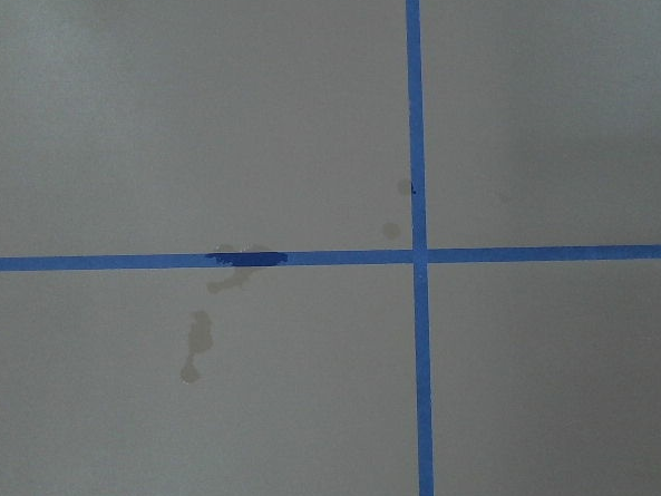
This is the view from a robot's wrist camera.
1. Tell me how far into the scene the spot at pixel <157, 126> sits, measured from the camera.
Looks like 38.3 cm.
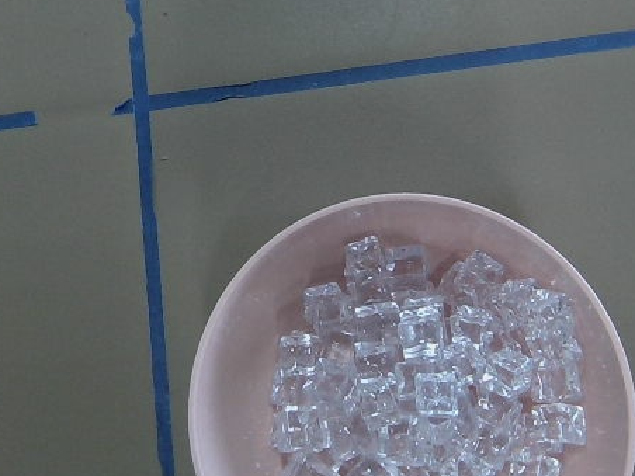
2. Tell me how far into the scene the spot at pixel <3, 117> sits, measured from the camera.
Looks like 43.3 cm.
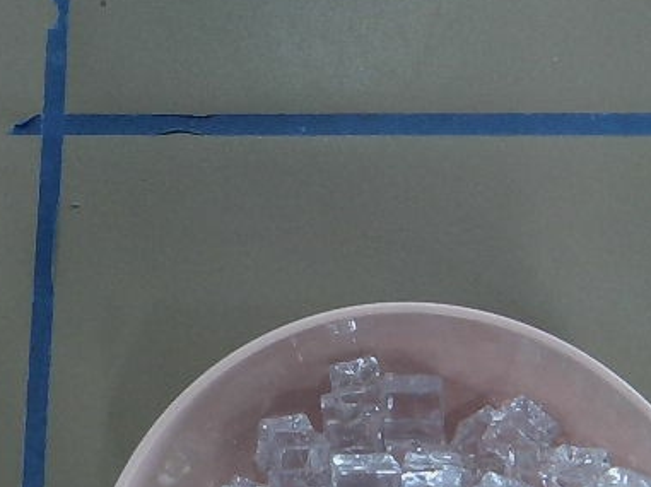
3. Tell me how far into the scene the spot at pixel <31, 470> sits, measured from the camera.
Looks like 33.3 cm.
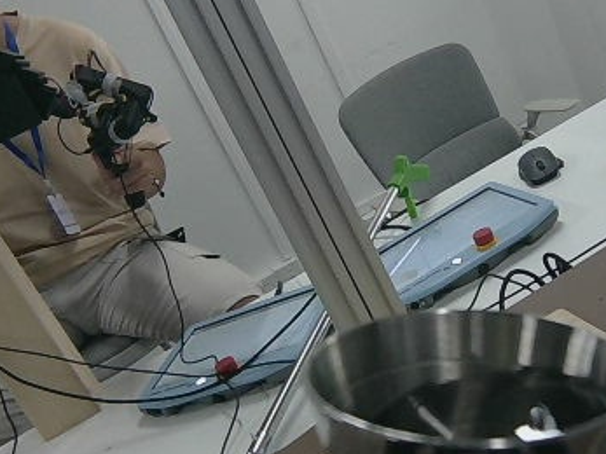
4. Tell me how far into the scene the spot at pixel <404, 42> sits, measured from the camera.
Looks like 272.2 cm.
